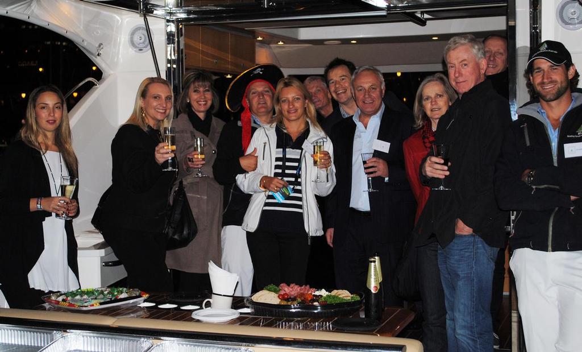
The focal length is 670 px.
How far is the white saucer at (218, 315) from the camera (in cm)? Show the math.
Edge pixels: (191, 314), (238, 316)
True size: about 18.2 cm
Size in pixels = sqrt((238 - 191)^2 + (316 - 314)^2) = 47 px
Depth = focal length * true size / size in pixels = 670 * 18.2 / 47 = 259.4 cm
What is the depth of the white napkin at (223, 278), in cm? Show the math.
Edge pixels: (212, 261), (213, 293)
True size: about 13.0 cm
Size in pixels = sqrt((213 - 212)^2 + (293 - 261)^2) = 32 px
Depth = focal length * true size / size in pixels = 670 * 13.0 / 32 = 272.2 cm
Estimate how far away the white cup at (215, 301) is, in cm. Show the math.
Edge pixels: (203, 300), (232, 301)
True size: about 11.9 cm
Size in pixels = sqrt((232 - 203)^2 + (301 - 300)^2) = 29 px
Depth = focal length * true size / size in pixels = 670 * 11.9 / 29 = 274.9 cm
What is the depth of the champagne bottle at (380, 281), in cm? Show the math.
Edge pixels: (373, 256), (384, 307)
True size: about 21.0 cm
Size in pixels = sqrt((384 - 373)^2 + (307 - 256)^2) = 52 px
Depth = focal length * true size / size in pixels = 670 * 21.0 / 52 = 270.6 cm
